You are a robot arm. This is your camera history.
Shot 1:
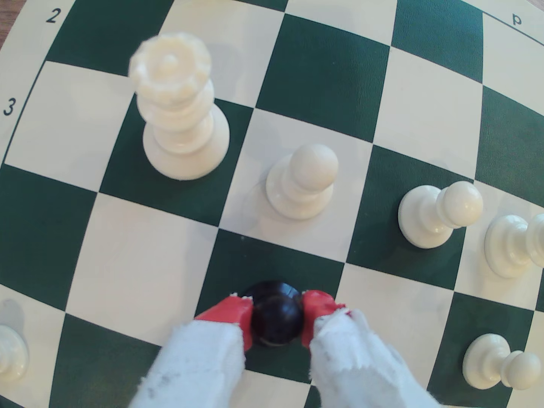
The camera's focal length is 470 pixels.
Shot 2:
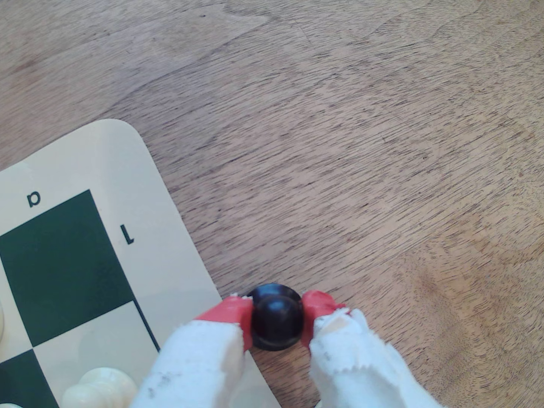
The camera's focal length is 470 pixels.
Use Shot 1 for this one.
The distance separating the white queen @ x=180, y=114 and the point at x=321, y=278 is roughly 6.3 cm.
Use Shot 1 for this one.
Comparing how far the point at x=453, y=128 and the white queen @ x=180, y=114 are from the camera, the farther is the point at x=453, y=128.
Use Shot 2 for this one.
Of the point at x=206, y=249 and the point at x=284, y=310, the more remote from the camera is the point at x=206, y=249.
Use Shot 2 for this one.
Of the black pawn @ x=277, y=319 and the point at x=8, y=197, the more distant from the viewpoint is the point at x=8, y=197.
